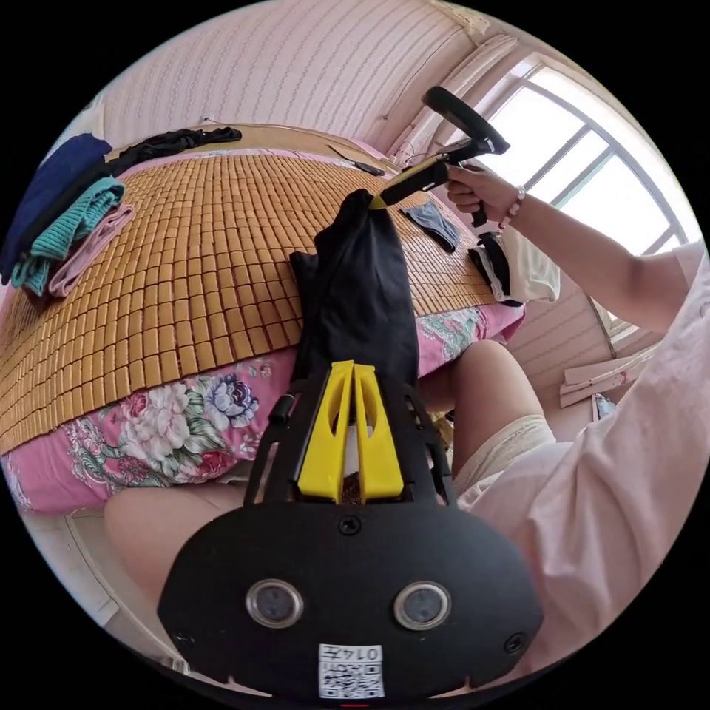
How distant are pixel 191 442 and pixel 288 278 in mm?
314

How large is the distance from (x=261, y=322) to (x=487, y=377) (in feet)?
1.577

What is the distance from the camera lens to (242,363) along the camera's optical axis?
269 millimetres

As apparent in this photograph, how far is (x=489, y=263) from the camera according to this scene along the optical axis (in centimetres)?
74.3

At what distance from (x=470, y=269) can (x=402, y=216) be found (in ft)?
1.188

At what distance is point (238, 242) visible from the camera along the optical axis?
345 millimetres

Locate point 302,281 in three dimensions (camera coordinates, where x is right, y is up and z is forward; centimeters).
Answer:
(-9.9, 14.5, 35.2)

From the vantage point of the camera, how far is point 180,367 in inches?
8.86

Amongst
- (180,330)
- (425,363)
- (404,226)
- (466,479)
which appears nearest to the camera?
(180,330)

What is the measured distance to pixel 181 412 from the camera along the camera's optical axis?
0.689 ft

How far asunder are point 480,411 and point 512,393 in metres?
0.080

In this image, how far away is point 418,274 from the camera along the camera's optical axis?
54.5 centimetres

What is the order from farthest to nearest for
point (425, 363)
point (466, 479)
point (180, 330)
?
point (425, 363) → point (466, 479) → point (180, 330)

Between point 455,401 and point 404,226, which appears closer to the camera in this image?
point 455,401

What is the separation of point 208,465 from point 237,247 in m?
0.391

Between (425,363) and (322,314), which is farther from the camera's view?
(425,363)

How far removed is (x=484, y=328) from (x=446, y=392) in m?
0.262

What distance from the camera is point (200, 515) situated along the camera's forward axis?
0.202 meters

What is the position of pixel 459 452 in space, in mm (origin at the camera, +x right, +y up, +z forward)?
(217, -190, 385)

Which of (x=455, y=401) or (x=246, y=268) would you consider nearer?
(x=246, y=268)

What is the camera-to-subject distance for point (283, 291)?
1.129 ft

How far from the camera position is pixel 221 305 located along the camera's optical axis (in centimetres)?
28.8

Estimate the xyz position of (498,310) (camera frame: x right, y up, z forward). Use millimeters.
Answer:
(582, 213, 727)
